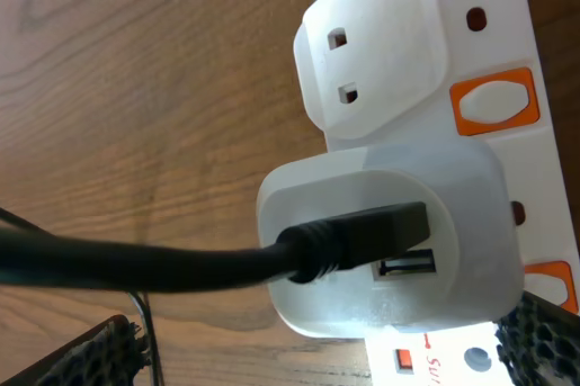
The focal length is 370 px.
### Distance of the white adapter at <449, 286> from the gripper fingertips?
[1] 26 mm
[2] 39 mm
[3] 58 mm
[2] 39 mm

